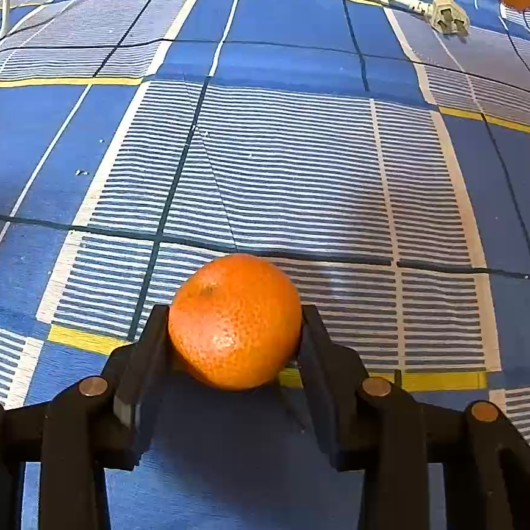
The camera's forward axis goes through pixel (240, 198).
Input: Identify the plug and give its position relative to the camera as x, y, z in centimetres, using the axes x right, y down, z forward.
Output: [18.2, -16.8, 24.5]
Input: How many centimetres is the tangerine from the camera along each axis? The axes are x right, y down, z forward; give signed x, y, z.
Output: [0.1, 2.4, 9.5]
